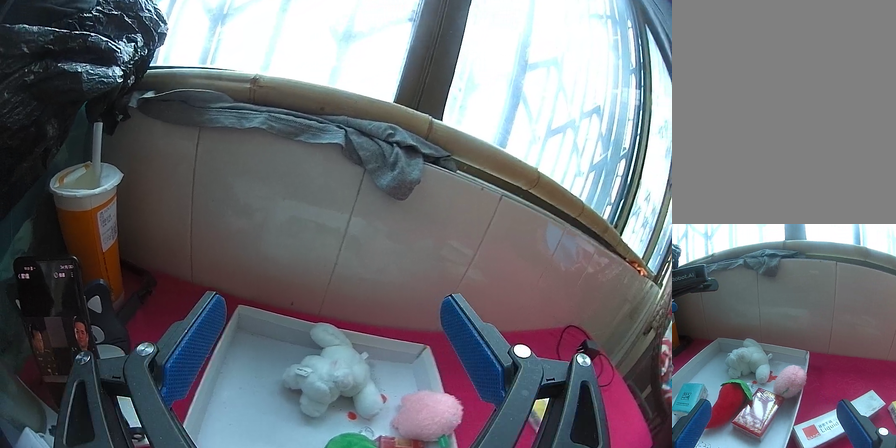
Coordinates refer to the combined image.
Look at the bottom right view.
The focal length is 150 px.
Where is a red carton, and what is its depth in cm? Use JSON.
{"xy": [757, 414], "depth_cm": 21.8}
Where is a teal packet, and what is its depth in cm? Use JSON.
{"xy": [688, 396], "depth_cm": 23.4}
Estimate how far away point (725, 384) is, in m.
0.246
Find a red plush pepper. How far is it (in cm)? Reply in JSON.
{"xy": [727, 405], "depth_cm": 21.9}
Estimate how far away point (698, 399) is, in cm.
23.6
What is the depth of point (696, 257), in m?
0.554
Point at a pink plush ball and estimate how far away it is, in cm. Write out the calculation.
Pixel: (790, 378)
Endpoints: (780, 396), (801, 367)
Size in the image = sqrt((801 - 780)^2 + (396 - 367)^2) = 36 px
True size: about 5.9 cm
Distance = focal length * true size / size in the image = 150 * 5.9 / 36 = 24.6 cm
